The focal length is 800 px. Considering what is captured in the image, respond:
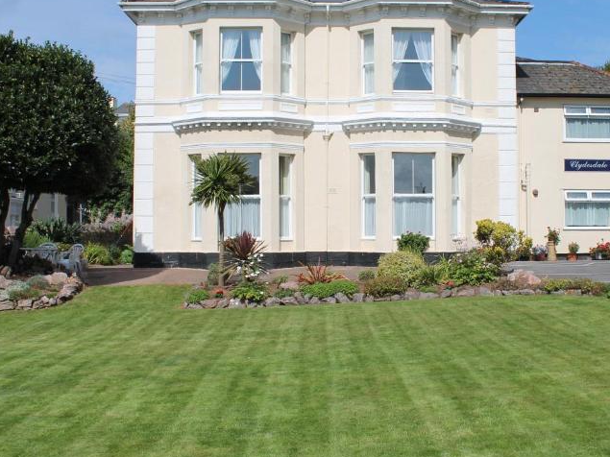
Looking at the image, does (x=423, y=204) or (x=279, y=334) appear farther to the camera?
(x=423, y=204)

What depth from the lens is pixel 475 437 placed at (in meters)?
7.07

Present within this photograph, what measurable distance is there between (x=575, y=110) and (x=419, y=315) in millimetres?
15007

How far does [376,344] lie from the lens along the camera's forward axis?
11.9 metres

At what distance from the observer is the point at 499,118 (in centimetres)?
2560

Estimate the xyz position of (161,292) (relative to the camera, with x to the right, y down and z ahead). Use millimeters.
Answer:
(-3341, 1493, 19119)

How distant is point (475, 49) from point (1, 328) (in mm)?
16833

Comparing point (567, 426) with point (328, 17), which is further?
point (328, 17)

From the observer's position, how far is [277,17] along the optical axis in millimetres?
24373

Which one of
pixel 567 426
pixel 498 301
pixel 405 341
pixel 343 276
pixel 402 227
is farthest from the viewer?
pixel 402 227

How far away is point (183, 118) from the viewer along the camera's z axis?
964 inches

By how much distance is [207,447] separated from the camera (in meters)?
7.33

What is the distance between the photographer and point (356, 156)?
81.0 ft

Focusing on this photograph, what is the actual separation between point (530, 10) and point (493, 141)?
173 inches

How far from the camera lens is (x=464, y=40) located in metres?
25.2

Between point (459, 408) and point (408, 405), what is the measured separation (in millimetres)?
553

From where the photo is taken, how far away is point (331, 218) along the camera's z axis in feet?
82.1

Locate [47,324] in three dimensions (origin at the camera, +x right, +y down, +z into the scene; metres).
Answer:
(-4.93, 1.85, 15.86)

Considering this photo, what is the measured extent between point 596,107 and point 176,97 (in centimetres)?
1403

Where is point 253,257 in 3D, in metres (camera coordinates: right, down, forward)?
(-1.18, 0.67, 18.60)

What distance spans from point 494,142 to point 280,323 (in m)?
13.6

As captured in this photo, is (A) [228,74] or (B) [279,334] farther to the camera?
(A) [228,74]

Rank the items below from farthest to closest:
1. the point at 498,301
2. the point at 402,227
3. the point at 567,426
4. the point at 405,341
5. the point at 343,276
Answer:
1. the point at 402,227
2. the point at 343,276
3. the point at 498,301
4. the point at 405,341
5. the point at 567,426
